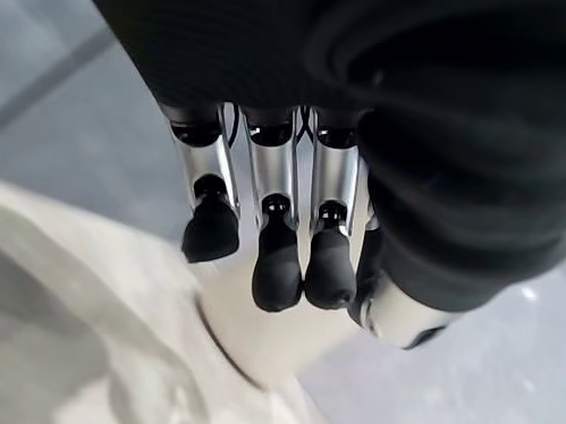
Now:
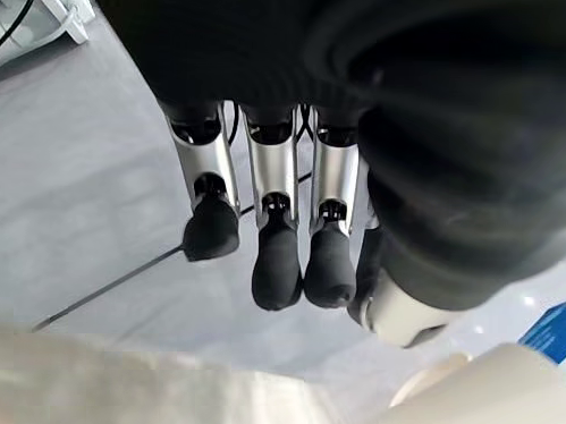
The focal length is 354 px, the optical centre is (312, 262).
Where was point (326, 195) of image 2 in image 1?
on the gripper
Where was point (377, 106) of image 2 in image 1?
on the gripper
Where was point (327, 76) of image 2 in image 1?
on the gripper
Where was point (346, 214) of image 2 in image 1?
on the gripper
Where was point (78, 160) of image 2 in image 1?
out of view
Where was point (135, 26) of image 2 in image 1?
on the gripper
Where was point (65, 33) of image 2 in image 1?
out of view
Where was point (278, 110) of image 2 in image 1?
on the gripper
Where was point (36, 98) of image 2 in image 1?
out of view
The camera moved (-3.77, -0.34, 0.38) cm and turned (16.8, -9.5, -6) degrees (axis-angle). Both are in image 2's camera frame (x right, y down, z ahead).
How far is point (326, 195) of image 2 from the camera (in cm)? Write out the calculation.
In image 1: it moves with the camera, so can't triangulate
Depth by eye: about 14.5 cm
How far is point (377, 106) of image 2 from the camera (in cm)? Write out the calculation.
In image 1: it moves with the camera, so can't triangulate
Depth by eye: about 6.3 cm
